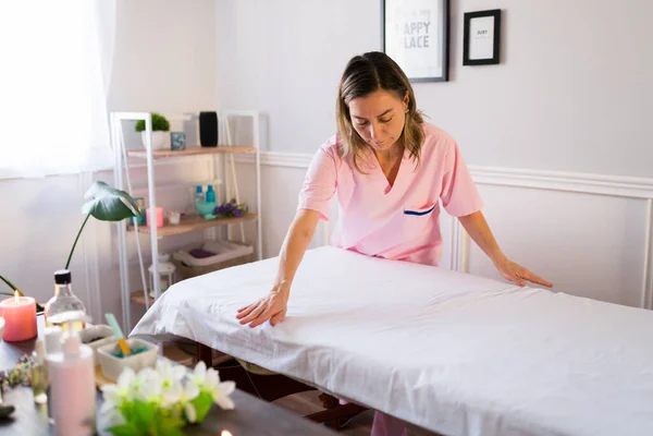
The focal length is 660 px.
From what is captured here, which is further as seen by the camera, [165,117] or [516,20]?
[165,117]

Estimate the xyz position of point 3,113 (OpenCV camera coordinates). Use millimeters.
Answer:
(-1226, -395, 2523)

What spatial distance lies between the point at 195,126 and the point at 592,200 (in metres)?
1.90

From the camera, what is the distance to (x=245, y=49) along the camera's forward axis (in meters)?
3.24

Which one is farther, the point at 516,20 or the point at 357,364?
the point at 516,20

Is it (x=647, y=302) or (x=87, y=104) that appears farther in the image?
(x=87, y=104)

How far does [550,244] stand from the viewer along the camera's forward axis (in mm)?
2375

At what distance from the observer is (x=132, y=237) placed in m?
3.08

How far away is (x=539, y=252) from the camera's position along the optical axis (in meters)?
2.41

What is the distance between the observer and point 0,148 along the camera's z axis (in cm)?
253

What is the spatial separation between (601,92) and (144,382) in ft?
5.89

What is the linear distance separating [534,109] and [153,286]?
1.77 meters

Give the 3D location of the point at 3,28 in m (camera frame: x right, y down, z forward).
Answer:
(-1.20, -0.71, 2.48)

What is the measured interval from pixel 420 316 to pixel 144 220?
1.76 metres

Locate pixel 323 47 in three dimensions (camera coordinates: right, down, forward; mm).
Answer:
(-12, -752, 2932)

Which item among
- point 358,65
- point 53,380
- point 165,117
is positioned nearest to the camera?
point 53,380

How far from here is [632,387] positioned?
119 centimetres

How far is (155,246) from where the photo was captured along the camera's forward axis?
2.77 metres

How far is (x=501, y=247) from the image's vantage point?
250 cm

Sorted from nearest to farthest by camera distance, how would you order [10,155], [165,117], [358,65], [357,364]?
[357,364] < [358,65] < [10,155] < [165,117]

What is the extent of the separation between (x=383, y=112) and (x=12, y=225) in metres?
1.68

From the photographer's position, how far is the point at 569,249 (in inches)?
91.7

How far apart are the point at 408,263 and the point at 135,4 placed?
1.82 meters
